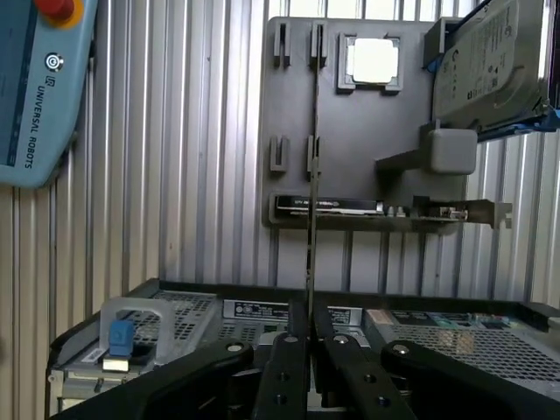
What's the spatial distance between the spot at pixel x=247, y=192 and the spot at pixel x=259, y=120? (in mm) ~77 millimetres
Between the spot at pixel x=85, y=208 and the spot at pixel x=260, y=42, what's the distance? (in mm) ~255 millimetres
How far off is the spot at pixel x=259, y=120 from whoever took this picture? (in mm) ~361 millimetres
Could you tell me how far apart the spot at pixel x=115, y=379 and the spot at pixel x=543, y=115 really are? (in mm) ~305 millimetres
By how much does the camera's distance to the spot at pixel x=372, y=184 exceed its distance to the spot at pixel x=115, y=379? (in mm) ~151 millimetres
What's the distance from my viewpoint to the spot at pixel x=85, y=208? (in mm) ~365 millimetres
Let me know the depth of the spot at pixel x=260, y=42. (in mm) ~358 millimetres
